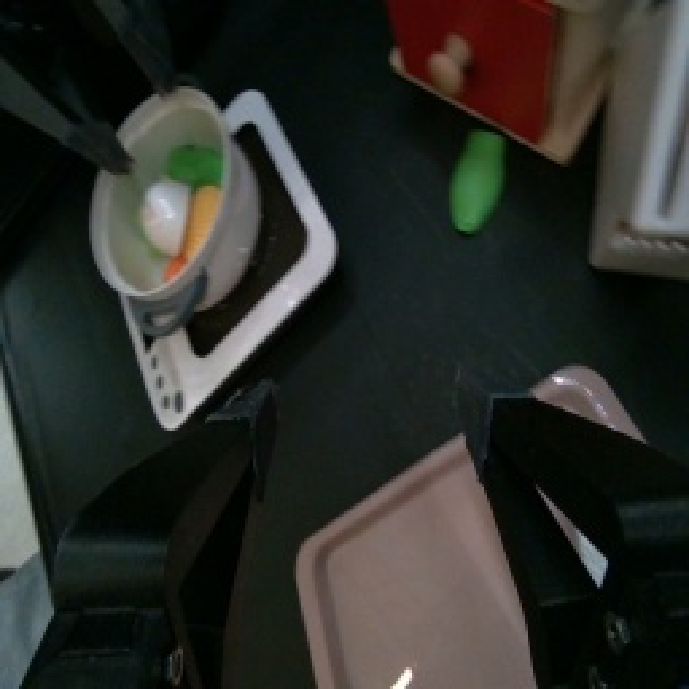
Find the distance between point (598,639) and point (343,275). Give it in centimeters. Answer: 30.4 centimeters.
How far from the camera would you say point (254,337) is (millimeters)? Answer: 350 millimeters.
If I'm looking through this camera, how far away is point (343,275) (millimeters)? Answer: 366 millimeters.
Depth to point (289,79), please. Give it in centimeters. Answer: 45.6 centimeters.
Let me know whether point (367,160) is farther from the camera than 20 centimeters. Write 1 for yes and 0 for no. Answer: 1
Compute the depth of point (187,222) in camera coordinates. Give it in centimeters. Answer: 34.7 centimeters.
